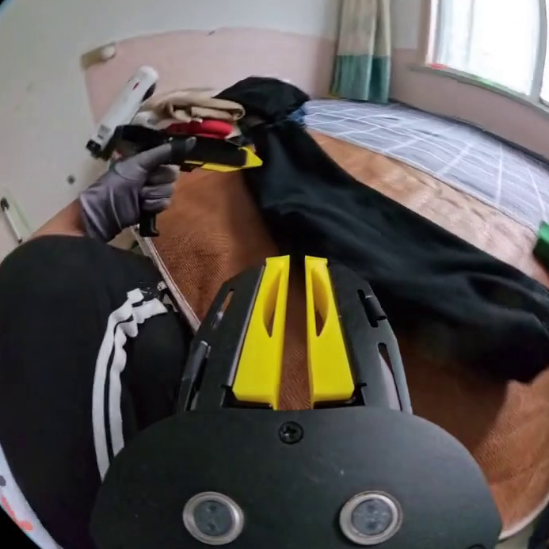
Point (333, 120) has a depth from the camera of 92.6 centimetres.
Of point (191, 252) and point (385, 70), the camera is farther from point (385, 70).
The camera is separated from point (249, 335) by 7.9 centimetres.
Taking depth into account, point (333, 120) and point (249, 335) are 119.9 centimetres apart.
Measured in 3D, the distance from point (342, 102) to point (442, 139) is 98.8 centimetres.
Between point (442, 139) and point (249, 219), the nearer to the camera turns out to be point (249, 219).
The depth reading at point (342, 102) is 139.3 centimetres.
